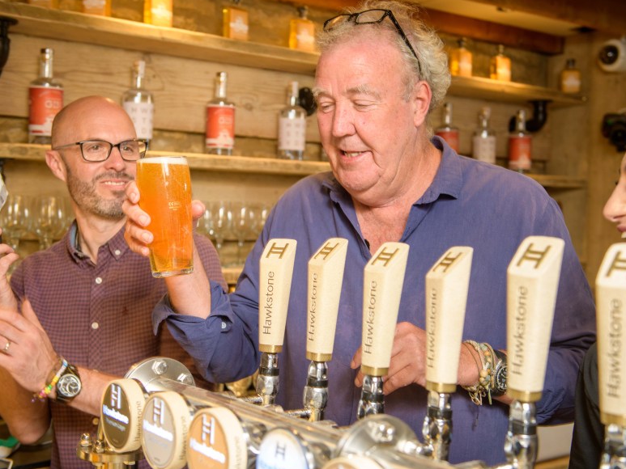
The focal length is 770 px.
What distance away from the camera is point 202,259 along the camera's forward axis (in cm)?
189

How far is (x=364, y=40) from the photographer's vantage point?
1471 mm

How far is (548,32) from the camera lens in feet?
13.0

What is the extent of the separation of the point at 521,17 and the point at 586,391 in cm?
288

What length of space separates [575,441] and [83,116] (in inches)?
60.5

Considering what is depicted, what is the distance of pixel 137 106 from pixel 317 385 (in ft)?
6.48

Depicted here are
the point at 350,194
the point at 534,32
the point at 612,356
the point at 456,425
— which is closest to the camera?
the point at 612,356

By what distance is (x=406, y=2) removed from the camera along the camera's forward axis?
11.0ft

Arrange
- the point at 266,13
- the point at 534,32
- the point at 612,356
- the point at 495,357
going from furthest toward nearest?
the point at 534,32
the point at 266,13
the point at 495,357
the point at 612,356

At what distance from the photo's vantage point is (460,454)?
138cm

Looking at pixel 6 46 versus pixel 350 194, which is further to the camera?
pixel 6 46

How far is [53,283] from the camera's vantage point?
6.55ft

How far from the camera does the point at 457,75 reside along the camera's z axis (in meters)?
3.40

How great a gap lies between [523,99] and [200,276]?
2.92m

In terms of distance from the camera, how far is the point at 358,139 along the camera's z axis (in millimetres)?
1459

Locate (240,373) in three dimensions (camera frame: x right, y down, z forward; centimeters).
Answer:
(-14, 26, 146)

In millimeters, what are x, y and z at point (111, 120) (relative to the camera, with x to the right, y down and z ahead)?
(-550, -310, 2094)

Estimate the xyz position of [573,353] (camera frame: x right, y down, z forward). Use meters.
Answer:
(0.45, 0.20, 1.31)

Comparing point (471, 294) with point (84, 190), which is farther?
point (84, 190)

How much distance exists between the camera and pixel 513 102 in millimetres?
3945

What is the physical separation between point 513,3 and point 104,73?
5.41ft

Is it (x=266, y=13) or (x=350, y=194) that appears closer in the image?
(x=350, y=194)

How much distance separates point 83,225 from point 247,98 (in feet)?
3.89
